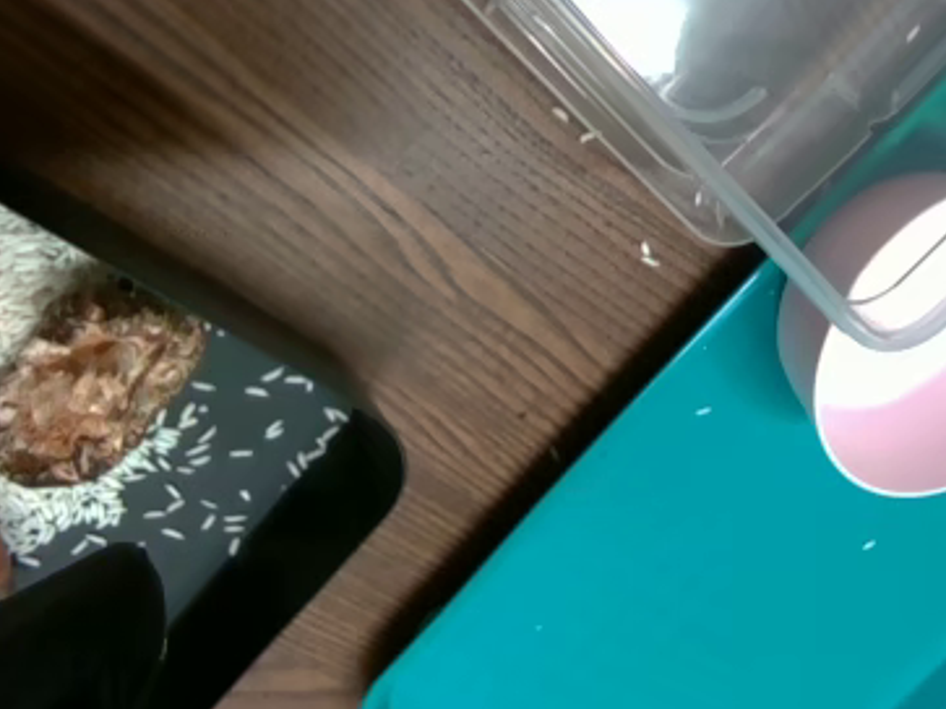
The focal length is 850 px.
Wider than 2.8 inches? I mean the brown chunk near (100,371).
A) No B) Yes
A) No
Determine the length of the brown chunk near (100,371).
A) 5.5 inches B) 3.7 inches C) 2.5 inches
C) 2.5 inches
